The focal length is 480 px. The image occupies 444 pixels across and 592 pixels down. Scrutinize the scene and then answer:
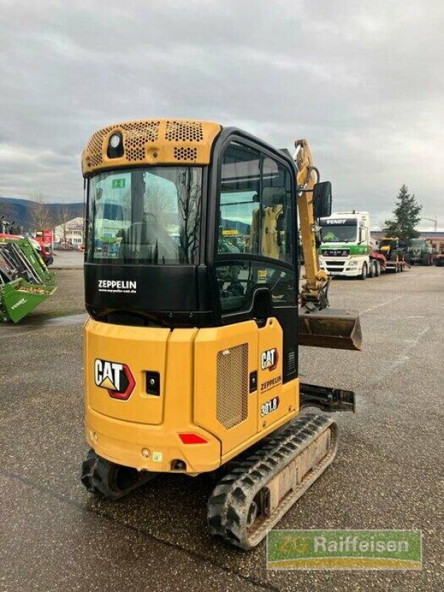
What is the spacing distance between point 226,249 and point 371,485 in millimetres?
2422

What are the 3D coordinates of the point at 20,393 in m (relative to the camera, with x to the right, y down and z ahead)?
(-2.73, 1.32, 6.49)

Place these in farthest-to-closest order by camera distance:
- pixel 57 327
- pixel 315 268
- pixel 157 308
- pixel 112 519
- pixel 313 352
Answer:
pixel 57 327, pixel 313 352, pixel 315 268, pixel 112 519, pixel 157 308

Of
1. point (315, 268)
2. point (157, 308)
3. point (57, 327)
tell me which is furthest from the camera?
point (57, 327)

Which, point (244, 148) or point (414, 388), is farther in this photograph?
point (414, 388)

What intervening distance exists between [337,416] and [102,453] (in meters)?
3.19

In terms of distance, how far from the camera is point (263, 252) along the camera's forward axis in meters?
3.56

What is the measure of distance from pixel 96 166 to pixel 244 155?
1.02 metres

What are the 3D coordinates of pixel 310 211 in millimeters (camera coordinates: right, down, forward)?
(986, -944, 5336)

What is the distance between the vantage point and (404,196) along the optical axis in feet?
209

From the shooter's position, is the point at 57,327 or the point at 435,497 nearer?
the point at 435,497

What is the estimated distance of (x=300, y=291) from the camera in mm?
6117

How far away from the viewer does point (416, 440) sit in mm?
4938

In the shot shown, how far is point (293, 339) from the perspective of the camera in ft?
13.4

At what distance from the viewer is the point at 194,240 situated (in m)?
2.98

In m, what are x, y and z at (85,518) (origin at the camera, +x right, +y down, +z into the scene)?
(-1.02, 1.66, 3.58)

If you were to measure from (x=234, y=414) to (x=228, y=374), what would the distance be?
0.98 ft

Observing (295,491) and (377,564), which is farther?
(295,491)

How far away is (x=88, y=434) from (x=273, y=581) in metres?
1.58

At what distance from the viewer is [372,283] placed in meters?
23.1

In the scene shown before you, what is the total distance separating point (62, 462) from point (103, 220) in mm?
2466

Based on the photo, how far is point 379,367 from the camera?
7863mm

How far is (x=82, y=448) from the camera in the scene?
4754 mm
